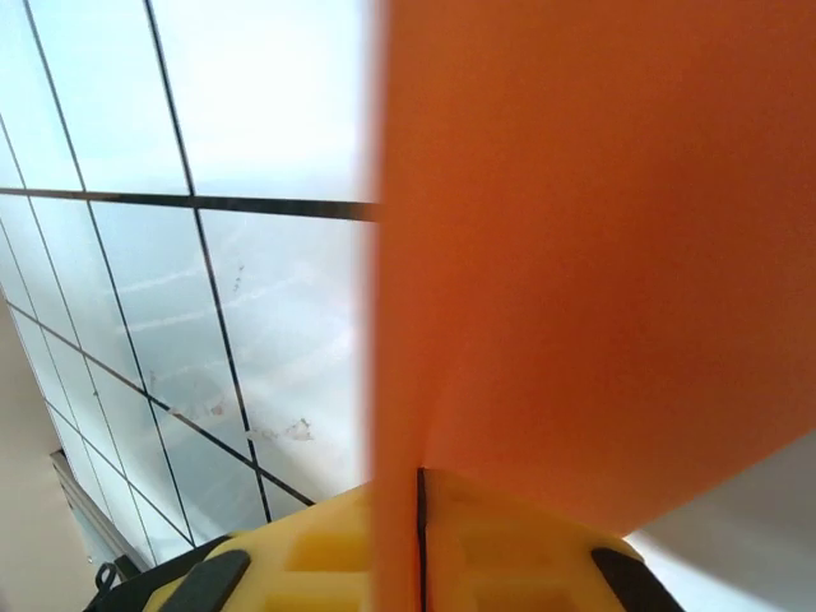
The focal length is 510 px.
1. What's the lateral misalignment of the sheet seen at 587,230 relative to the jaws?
2.5 cm right.
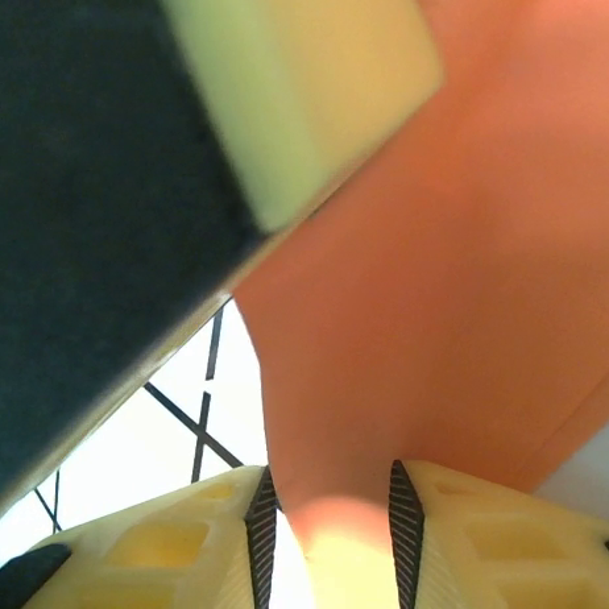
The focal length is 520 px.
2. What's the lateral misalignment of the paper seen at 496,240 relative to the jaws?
2.5 cm right.
